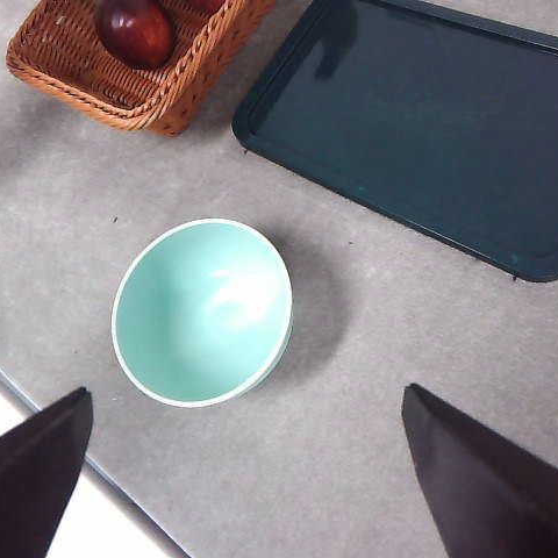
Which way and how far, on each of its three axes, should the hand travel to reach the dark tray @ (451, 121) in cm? right 14.1 cm, up 4.1 cm, forward 27.5 cm
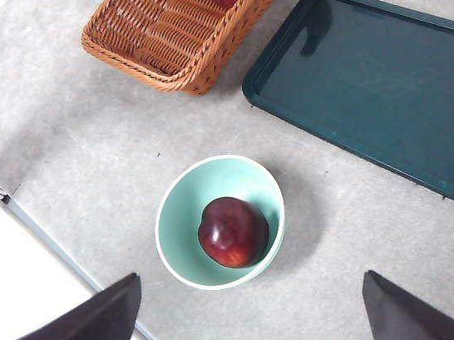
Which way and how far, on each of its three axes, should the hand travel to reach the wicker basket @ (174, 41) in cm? left 9.9 cm, up 8.0 cm, forward 41.3 cm
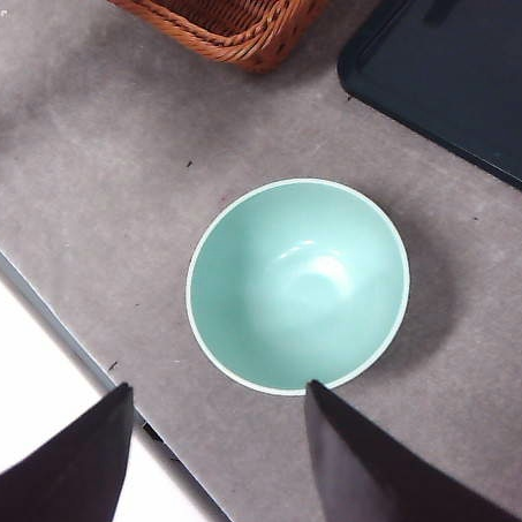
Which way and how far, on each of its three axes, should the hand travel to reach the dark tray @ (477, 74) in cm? right 16.3 cm, up 7.1 cm, forward 24.6 cm
